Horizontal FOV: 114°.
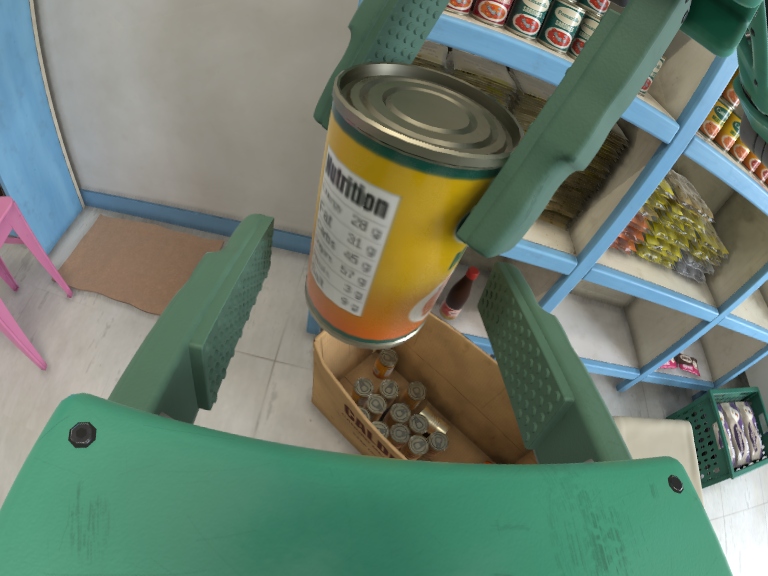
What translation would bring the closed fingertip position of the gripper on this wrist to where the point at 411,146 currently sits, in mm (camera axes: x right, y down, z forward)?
(6, -19, -69)

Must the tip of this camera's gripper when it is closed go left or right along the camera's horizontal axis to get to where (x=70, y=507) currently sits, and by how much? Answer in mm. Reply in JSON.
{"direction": "left", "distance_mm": 35}

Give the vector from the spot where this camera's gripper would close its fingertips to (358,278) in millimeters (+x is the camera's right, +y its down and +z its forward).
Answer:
(-7, 8, -31)

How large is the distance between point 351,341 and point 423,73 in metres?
0.097

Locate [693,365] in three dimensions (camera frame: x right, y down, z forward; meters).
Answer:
(1.254, 0.314, 1.187)

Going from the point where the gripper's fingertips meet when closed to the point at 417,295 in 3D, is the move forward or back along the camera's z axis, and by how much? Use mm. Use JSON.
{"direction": "back", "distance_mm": 25}

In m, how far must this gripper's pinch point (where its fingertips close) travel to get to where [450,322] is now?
0.956

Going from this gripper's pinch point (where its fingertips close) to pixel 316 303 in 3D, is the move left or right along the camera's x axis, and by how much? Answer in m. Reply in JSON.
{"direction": "left", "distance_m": 0.024}

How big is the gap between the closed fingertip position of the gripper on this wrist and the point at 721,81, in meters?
0.686

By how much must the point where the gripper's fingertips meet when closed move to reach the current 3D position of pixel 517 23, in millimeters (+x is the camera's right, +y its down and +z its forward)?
(204, -392, 320)

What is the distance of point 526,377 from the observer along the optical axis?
105mm

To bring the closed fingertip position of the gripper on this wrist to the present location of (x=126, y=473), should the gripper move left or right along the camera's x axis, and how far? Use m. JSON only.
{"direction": "left", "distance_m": 0.030}

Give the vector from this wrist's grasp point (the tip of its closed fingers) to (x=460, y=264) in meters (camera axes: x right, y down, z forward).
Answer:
(0.248, -0.065, 1.081)

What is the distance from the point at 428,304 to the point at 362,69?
0.080 m

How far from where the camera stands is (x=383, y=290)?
0.381 ft

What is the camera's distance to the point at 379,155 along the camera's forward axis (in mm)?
82

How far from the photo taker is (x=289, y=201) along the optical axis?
3.702 ft

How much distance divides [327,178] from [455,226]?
0.121ft

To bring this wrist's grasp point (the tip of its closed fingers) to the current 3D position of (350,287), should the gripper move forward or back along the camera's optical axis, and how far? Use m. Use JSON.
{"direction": "back", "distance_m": 0.027}

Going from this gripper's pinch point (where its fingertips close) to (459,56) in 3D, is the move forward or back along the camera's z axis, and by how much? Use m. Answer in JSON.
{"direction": "forward", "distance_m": 0.488}
